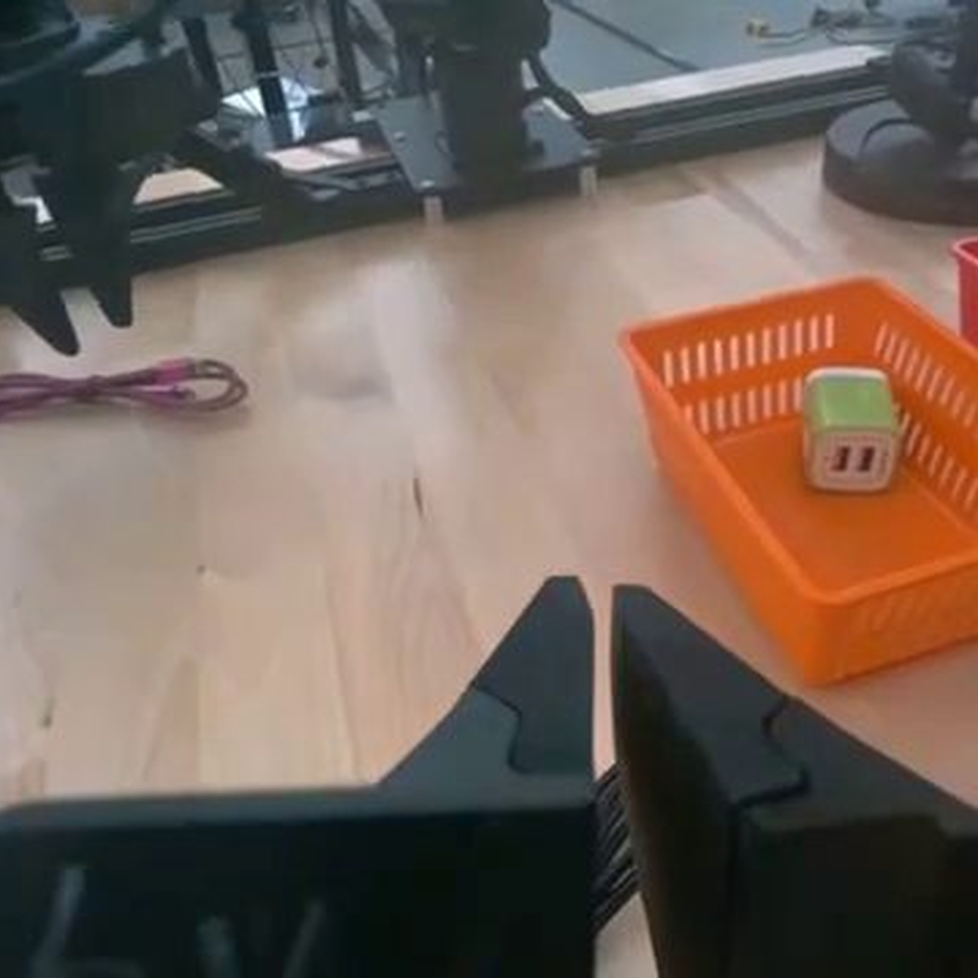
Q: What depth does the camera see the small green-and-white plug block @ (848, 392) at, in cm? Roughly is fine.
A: About 33 centimetres.
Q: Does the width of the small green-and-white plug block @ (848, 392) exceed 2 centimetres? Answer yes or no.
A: yes
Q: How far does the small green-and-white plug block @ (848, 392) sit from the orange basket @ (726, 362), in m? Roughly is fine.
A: Around 0.05 metres, point to point.
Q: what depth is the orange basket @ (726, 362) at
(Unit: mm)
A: It's 352 millimetres away.
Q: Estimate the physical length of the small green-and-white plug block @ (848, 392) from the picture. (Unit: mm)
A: close to 47 millimetres
